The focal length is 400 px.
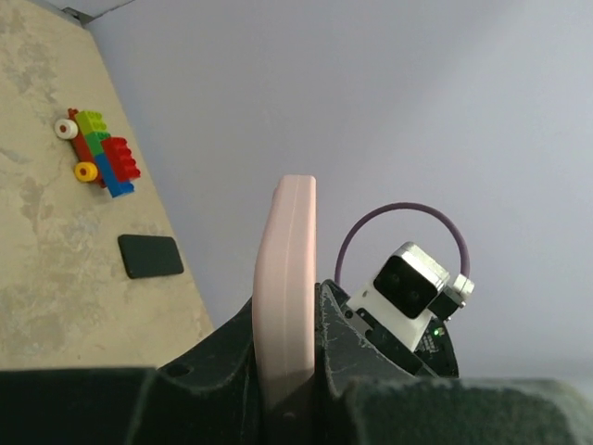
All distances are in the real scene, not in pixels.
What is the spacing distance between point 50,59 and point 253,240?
43.3 centimetres

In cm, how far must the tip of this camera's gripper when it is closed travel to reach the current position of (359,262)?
61.1

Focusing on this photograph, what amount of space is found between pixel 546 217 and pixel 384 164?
30.4 cm

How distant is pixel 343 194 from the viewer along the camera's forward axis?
738mm

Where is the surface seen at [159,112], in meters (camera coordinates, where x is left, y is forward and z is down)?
(0.261, 0.779, -0.211)

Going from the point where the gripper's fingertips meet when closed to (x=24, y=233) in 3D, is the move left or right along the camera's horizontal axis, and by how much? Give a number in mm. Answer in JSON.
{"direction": "left", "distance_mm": 309}

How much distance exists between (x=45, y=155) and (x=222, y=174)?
0.299m

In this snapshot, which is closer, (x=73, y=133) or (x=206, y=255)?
(x=73, y=133)

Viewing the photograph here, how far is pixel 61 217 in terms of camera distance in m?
0.526

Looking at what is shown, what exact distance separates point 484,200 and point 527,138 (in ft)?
0.427

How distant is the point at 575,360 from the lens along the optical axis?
2.289 ft

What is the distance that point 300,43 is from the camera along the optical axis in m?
0.724

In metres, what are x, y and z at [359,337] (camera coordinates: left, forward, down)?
(-0.015, 0.091, 0.027)

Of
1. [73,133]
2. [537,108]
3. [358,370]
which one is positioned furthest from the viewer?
[537,108]

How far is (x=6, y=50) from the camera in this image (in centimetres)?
54.5

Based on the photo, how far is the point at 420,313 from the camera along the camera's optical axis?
11.37 inches

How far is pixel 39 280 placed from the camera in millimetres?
460

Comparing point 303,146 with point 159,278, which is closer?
point 159,278

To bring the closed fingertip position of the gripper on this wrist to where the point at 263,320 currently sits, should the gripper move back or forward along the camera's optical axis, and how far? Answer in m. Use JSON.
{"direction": "back", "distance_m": 0.064}

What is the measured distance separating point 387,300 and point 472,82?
0.549 meters

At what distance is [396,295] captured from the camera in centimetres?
29.0

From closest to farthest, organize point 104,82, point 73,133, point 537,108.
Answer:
point 73,133 < point 537,108 < point 104,82

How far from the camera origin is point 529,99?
67.0 centimetres

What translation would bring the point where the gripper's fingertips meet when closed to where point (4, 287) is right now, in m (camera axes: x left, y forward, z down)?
(0.298, 0.271, 0.041)

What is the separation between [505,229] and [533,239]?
0.053m

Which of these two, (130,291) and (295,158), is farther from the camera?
(295,158)

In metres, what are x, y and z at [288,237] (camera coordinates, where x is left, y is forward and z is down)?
(0.002, 0.095, 0.004)
